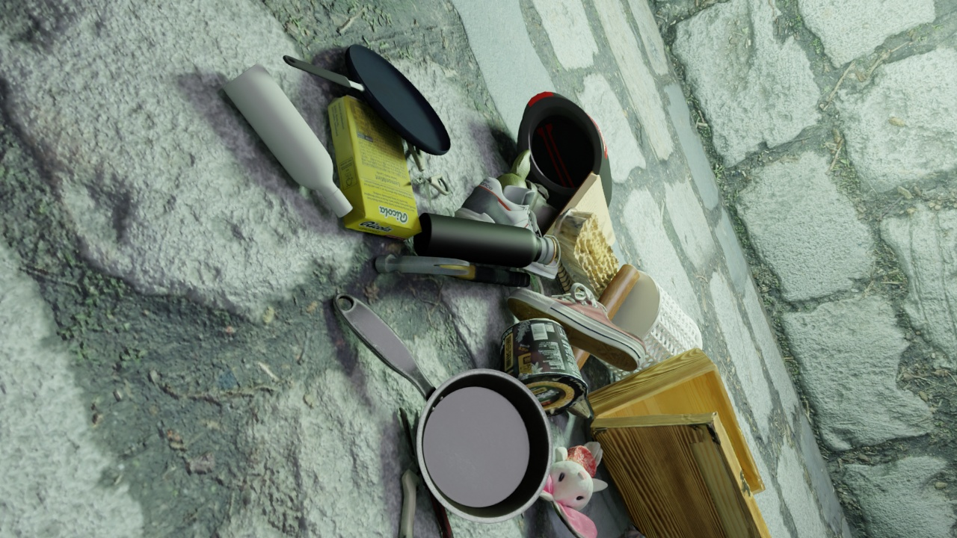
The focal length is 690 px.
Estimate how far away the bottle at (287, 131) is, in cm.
80.3
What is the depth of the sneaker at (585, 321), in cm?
111.2
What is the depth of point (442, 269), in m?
0.998
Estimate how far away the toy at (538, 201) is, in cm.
120.0
